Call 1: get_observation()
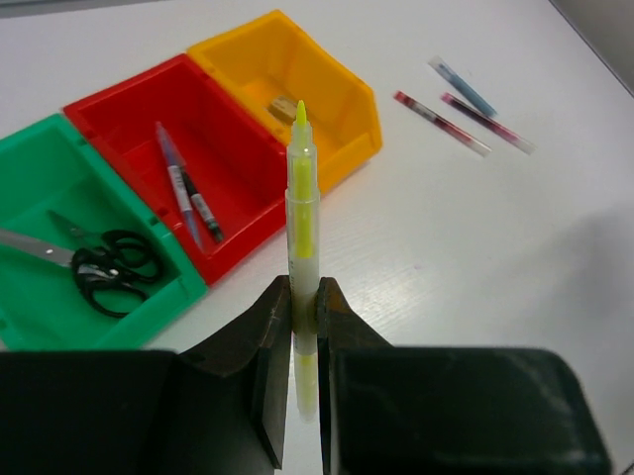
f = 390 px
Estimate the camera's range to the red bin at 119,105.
The red bin at 119,105 sits about 320mm away.

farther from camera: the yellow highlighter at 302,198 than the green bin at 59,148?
No

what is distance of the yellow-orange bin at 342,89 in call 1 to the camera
Around 393mm.

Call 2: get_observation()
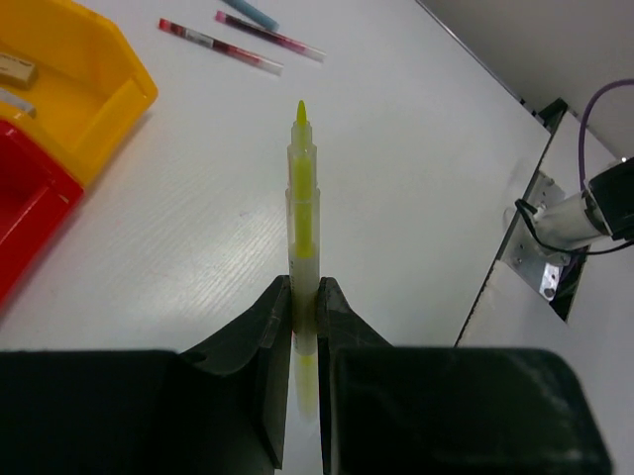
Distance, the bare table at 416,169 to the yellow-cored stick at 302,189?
Somewhere around 403mm.

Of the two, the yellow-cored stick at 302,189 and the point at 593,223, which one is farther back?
The point at 593,223 is the more distant one.

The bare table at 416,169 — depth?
Maybe 490mm.

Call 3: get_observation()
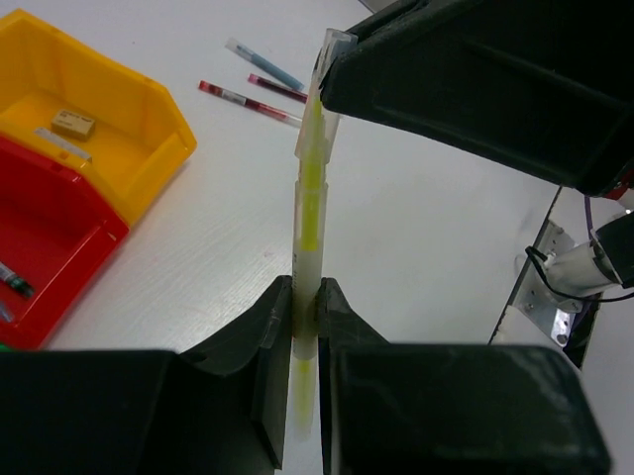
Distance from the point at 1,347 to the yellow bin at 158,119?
229mm or so.

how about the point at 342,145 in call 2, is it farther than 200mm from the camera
Yes

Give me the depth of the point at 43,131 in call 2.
That's 256mm.

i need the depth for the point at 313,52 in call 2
Around 492mm.

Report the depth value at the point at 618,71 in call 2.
Somewhere near 646mm.

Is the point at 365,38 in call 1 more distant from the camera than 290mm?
Yes

